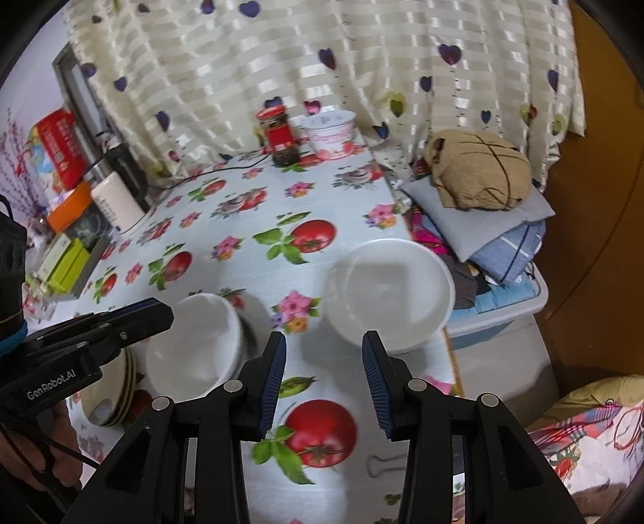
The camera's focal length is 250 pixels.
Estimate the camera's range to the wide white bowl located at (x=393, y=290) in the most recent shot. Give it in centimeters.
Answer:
23.7 cm.
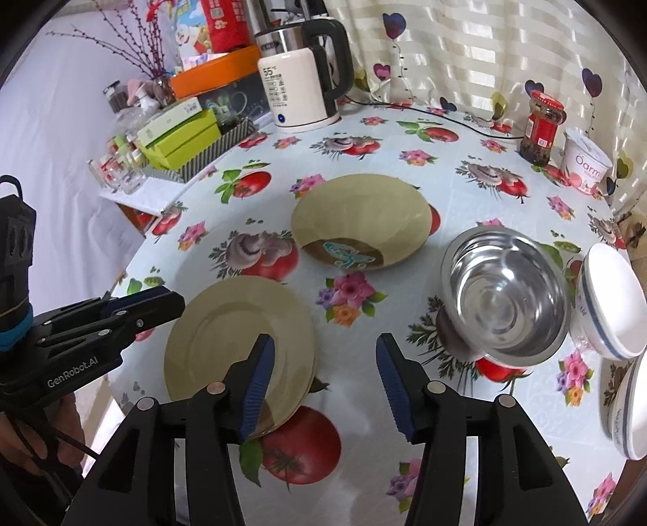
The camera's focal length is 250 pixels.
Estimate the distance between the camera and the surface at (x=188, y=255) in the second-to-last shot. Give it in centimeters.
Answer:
39.0 cm.
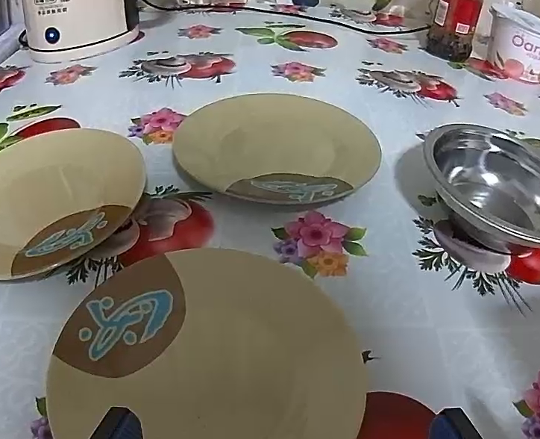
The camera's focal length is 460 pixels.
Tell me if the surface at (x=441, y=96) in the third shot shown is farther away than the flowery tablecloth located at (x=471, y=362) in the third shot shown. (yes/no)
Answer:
Yes.
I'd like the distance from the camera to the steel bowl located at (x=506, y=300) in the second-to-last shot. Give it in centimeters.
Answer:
18.6 cm.
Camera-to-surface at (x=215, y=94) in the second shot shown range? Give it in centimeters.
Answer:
47.6 cm.
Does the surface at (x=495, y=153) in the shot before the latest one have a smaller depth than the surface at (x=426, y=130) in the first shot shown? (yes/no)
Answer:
Yes.
